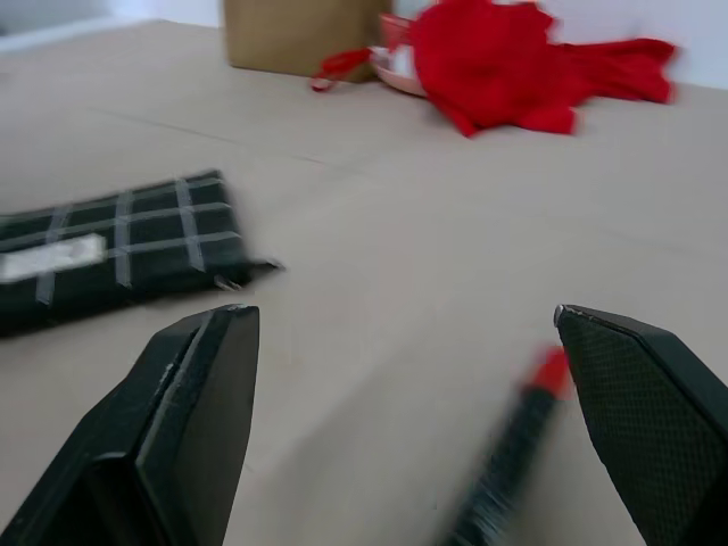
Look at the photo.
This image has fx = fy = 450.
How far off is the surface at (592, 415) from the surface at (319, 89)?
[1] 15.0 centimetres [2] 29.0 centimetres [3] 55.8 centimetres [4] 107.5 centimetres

3

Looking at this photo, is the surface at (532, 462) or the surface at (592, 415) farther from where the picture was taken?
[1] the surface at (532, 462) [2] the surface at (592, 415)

1

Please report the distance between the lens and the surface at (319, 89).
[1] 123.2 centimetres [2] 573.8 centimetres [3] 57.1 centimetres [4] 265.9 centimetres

3

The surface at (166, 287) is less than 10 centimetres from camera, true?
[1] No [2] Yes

1

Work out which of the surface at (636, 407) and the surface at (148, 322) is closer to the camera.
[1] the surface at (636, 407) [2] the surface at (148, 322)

1

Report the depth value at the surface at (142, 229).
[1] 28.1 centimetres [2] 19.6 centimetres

1

